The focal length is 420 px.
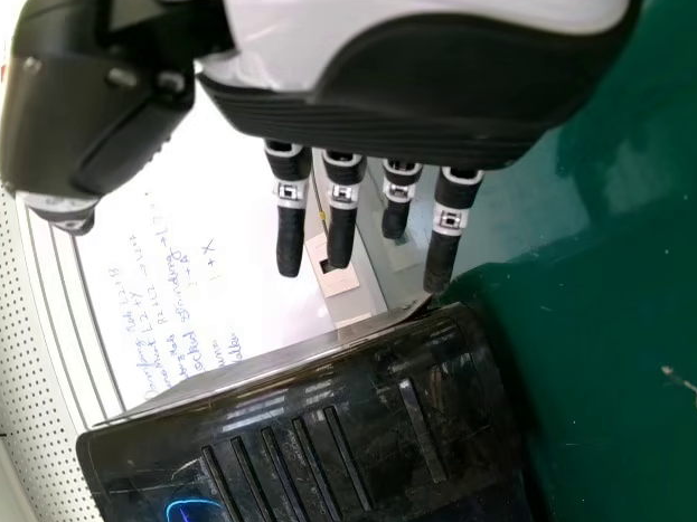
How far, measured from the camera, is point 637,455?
0.137 m

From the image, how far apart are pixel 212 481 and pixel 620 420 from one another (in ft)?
0.662

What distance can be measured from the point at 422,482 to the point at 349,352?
0.083 meters

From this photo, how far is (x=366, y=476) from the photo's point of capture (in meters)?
0.209

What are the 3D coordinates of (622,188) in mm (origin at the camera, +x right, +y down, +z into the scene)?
(86, -23, 113)

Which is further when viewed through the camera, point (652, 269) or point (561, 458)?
point (561, 458)

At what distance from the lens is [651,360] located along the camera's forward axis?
0.120 metres

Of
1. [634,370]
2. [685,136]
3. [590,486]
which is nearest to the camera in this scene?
[685,136]

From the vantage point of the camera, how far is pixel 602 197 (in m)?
0.124

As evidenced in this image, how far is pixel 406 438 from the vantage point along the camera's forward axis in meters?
0.214

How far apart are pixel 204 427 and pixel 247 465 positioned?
0.031m

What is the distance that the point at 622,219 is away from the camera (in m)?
0.118

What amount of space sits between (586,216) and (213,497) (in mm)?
225

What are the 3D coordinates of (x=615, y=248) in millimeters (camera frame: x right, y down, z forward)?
(91, -4, 125)

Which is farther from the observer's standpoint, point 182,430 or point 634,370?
point 182,430

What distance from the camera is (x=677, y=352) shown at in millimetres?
107

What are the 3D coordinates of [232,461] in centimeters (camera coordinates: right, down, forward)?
(-6.3, 10.6, 20.5)

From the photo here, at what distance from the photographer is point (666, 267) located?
104 mm

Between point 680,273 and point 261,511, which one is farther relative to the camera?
point 261,511

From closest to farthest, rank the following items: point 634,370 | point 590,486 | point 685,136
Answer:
point 685,136 → point 634,370 → point 590,486

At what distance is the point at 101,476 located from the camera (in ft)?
0.638

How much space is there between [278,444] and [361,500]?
0.054 metres
